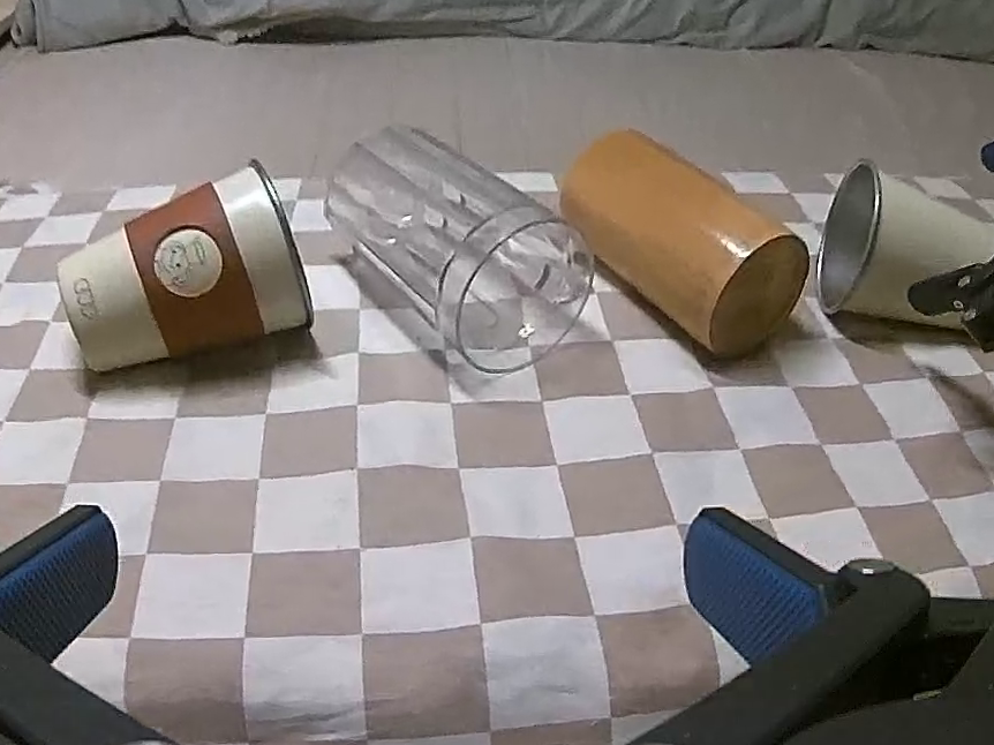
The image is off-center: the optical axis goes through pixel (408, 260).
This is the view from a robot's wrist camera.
Give the 3D coordinates of the wooden cylinder relative to the camera origin, in inches, with the axis convention x right, y down, z forward.
=> (5.3, -1.0, 14.6)
